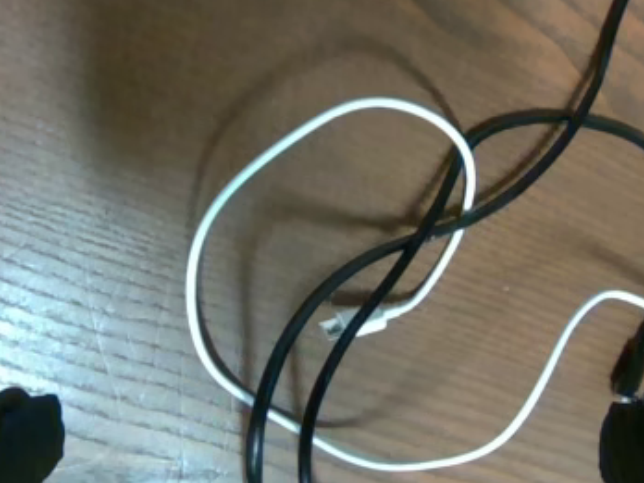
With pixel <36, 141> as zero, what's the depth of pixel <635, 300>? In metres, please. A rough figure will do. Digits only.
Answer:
0.08
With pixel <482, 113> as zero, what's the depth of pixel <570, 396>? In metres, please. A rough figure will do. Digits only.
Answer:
0.04
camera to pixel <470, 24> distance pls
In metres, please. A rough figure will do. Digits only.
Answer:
0.22
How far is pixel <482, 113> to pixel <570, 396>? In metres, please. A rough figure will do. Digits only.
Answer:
0.13
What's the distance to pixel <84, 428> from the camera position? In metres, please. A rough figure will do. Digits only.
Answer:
0.21
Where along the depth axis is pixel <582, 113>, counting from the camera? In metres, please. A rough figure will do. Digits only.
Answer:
0.23
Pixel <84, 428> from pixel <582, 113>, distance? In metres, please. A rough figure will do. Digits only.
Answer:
0.22
